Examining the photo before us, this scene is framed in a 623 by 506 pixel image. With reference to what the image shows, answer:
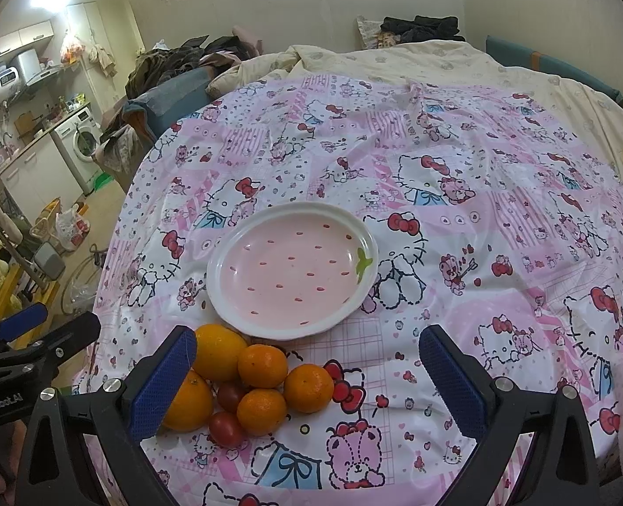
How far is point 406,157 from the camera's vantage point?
43.0 cm

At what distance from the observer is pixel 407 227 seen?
32.3 cm

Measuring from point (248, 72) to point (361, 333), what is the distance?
950 millimetres

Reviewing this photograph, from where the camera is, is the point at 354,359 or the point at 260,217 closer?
the point at 354,359

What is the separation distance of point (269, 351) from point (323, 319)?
2.46 inches

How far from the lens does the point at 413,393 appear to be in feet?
0.629

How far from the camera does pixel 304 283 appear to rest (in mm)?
313

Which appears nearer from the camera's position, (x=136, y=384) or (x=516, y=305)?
(x=136, y=384)

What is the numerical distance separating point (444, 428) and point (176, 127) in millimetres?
690

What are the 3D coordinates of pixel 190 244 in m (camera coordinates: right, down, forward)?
(-0.176, -0.012, 0.368)

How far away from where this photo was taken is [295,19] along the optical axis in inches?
42.62

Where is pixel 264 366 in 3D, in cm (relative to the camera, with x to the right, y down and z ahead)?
(-3.8, 9.4, 20.8)

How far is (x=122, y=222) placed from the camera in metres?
0.429

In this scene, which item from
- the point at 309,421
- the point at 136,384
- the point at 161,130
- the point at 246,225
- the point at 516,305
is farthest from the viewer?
the point at 161,130

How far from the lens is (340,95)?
26.01 inches

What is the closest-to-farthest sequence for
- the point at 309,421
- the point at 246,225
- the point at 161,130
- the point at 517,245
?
1. the point at 309,421
2. the point at 517,245
3. the point at 246,225
4. the point at 161,130

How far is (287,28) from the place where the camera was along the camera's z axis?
43.97 inches

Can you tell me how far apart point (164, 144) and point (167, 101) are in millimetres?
132

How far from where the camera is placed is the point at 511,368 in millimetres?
184

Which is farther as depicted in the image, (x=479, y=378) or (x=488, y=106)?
(x=488, y=106)

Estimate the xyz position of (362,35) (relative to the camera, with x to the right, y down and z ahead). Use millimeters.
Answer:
(296, -1236, 1157)

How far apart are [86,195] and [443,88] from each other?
2.914m

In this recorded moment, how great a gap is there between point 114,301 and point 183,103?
1.793 ft
